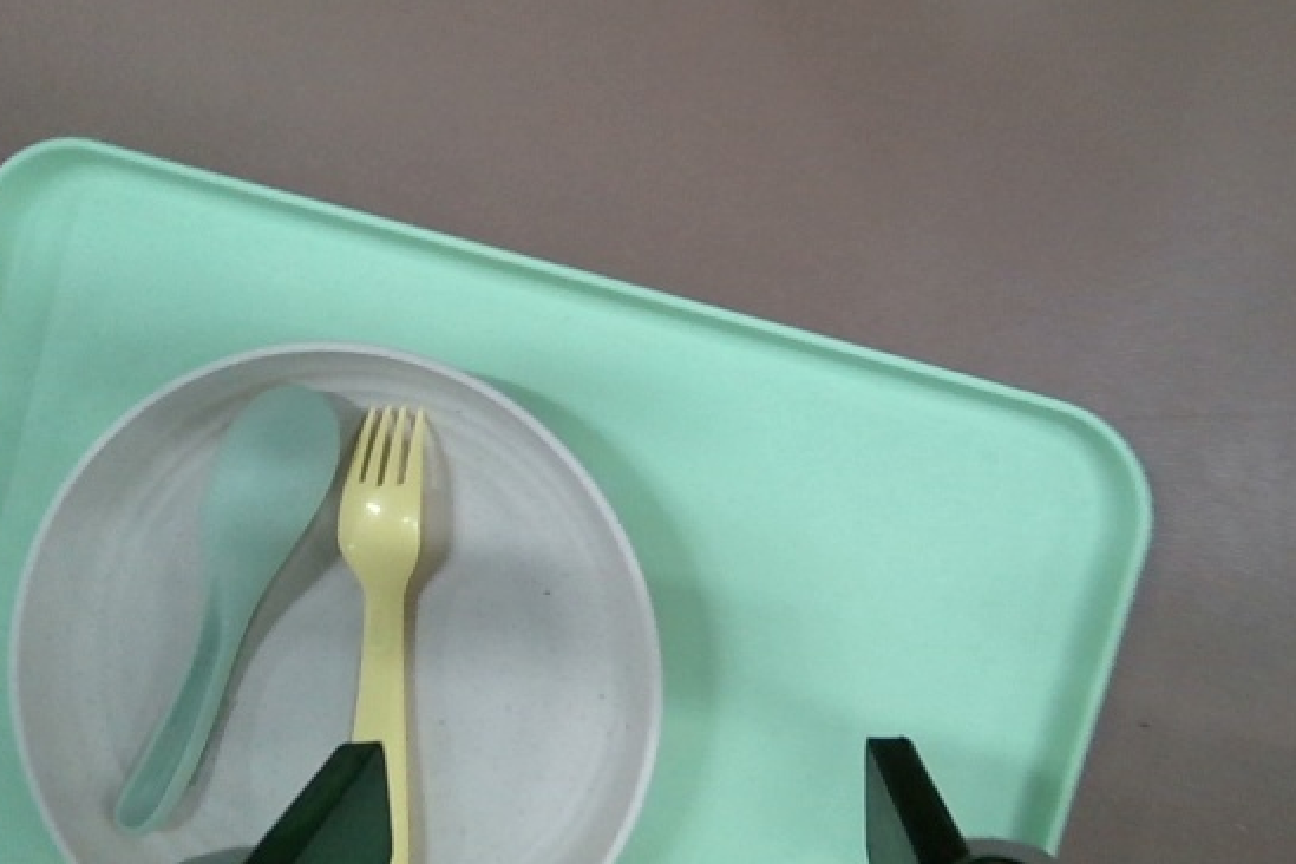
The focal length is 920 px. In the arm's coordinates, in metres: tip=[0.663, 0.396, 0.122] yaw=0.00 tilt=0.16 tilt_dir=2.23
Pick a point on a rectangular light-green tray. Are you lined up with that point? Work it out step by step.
Rectangular light-green tray: at (919, 501)
Spot straight below the gripper: (688, 629)
Offset right in the image ≈ 0.071 m
Offset up in the image ≈ 0.039 m
Image right, in the arm's axes = (cos(yaw), sin(yaw)) = (cos(0.00), sin(0.00)) = (1.000, 0.000)
Image up, in the arm's axes = (-sin(yaw), cos(yaw)) = (0.000, 1.000)
Move = offset right × image right + offset up × image up = 0.071 × (1.000, 0.000) + 0.039 × (0.000, 1.000) = (0.071, 0.039) m
New position = tip + move = (0.663, 0.396) + (0.071, 0.039) = (0.734, 0.435) m
Length of the move = √(0.071² + 0.039²) = 0.081 m
Lined up (within 0.02 m)? 0.081 ≥ 0.02, so no
